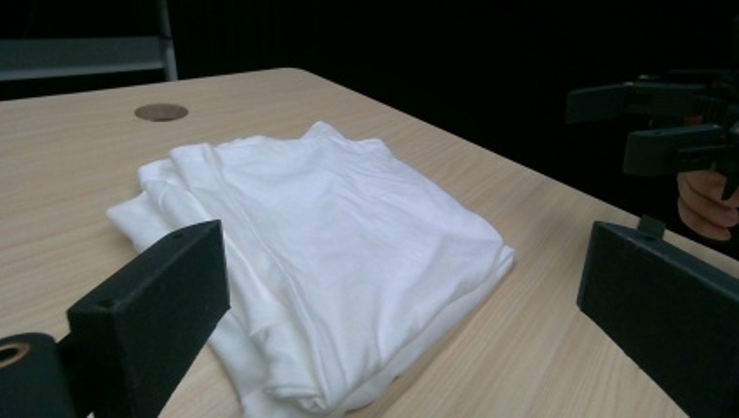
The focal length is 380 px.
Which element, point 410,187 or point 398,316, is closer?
point 398,316

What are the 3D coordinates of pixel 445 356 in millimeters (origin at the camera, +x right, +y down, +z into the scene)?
(40, 78, 201)

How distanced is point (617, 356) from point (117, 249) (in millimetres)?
304

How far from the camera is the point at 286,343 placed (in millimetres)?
162

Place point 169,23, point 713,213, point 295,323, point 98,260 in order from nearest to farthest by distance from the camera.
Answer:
point 295,323
point 98,260
point 713,213
point 169,23

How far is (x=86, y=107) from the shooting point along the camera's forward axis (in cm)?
37.7

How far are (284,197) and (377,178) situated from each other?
0.08 m

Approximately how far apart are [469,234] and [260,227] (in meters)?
0.15

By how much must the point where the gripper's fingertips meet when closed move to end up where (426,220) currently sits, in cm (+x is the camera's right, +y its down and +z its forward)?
(3.2, 0.1, 16.9)

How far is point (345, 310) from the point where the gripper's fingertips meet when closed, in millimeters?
87

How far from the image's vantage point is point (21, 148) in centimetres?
30.0

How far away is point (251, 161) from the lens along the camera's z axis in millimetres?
296

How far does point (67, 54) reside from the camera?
1.52 m

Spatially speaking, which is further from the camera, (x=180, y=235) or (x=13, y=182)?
(x=13, y=182)

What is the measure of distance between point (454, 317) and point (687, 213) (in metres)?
0.20

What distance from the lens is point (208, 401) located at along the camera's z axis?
0.16 metres

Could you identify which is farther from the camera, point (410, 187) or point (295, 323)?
point (410, 187)

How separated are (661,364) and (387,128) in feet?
1.31

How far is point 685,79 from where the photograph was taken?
0.877ft

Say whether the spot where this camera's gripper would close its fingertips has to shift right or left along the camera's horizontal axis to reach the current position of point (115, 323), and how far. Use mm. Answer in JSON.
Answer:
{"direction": "left", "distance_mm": 44}

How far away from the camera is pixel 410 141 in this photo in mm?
423

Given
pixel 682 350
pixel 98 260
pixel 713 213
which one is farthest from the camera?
pixel 713 213

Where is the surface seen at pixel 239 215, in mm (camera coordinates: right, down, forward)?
(-81, 4, 234)

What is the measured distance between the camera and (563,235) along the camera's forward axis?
313mm

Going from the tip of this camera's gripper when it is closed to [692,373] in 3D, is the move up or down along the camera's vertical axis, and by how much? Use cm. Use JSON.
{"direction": "down", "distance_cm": 2.1}

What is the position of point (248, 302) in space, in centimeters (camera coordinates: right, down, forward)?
(-5.8, 4.5, 18.1)

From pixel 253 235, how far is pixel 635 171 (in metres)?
0.22
